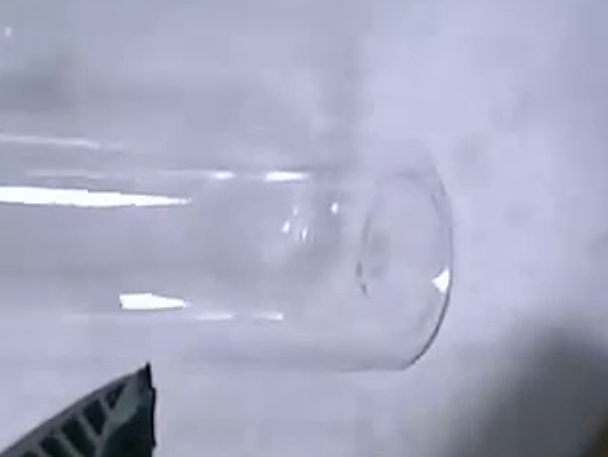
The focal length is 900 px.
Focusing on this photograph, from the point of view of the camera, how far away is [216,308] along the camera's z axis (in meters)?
0.18

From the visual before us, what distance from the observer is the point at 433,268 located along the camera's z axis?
205 millimetres

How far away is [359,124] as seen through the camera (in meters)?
0.19

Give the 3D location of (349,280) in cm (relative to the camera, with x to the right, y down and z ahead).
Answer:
(1.0, 1.1, 19.7)

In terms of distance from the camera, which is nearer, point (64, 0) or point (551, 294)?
point (64, 0)

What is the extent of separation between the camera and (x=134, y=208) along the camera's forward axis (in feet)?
0.57

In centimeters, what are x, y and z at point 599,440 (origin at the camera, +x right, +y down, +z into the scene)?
(7.2, 5.1, 23.0)

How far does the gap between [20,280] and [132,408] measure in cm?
6.5

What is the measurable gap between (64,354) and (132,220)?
2.9cm

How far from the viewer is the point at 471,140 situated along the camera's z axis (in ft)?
0.66

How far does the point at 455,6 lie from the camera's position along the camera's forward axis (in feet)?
0.64

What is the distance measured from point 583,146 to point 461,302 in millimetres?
46

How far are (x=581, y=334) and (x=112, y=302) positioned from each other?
115mm

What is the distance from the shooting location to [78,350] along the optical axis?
0.17 metres

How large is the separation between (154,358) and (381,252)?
0.06 m

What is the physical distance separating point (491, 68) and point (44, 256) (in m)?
0.10

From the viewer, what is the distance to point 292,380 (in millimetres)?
195

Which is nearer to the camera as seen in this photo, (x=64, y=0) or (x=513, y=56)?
(x=64, y=0)

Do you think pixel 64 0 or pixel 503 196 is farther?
pixel 503 196

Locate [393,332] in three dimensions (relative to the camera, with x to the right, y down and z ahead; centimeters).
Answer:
(2.0, 2.3, 20.4)

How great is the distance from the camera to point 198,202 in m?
0.18
